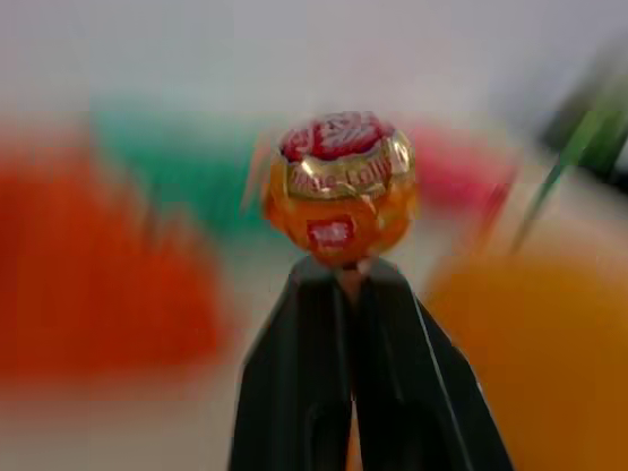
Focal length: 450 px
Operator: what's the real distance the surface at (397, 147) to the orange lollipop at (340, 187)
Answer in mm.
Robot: 16 millimetres
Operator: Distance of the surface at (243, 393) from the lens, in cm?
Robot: 6.4 centimetres
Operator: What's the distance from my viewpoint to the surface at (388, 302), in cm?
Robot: 7.1 centimetres
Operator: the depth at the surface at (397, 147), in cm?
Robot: 8.2 centimetres
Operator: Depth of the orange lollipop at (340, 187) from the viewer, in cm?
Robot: 7.4 centimetres
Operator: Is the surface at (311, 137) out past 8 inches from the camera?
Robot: nope
